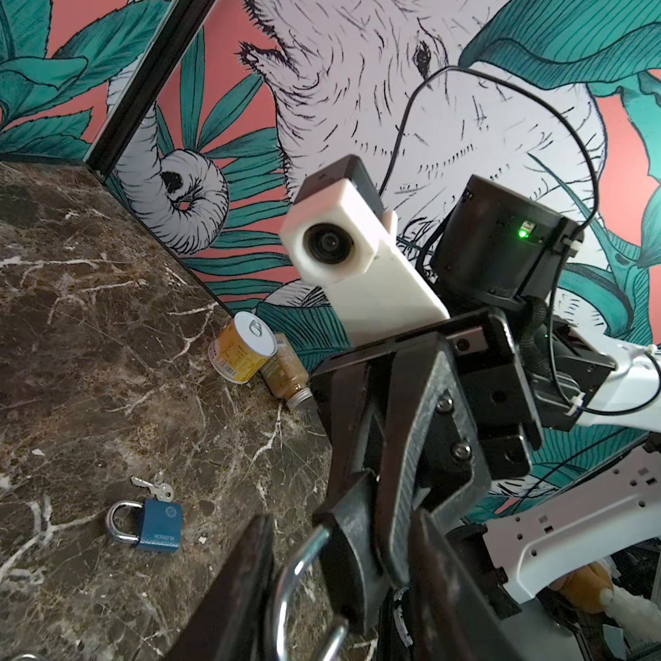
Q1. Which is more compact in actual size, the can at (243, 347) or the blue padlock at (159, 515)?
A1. blue padlock

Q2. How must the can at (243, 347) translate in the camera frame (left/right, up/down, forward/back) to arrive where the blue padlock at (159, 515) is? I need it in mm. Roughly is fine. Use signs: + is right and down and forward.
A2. [-28, 122, -181]

